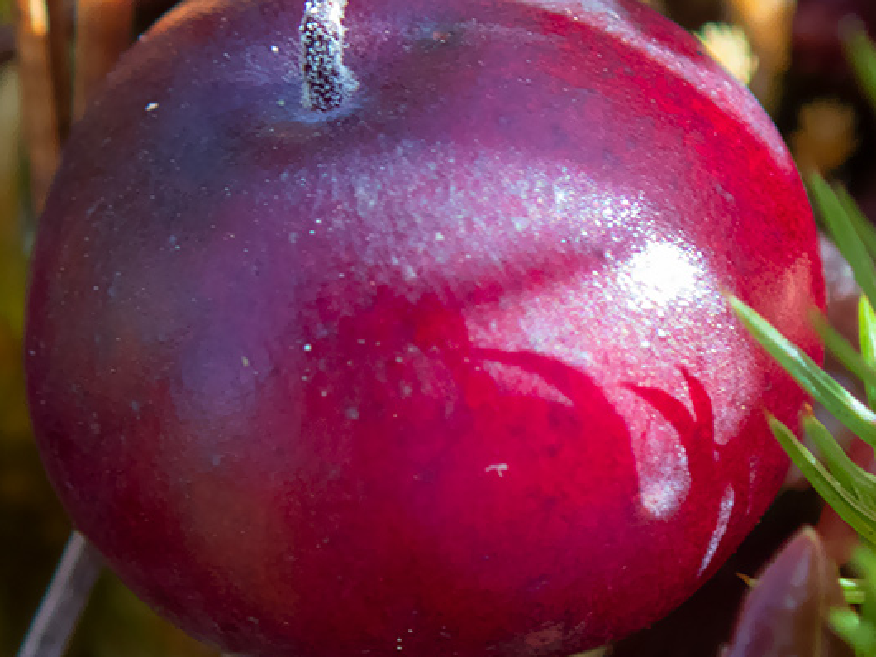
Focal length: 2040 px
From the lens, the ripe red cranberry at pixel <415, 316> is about 0.031 m away.
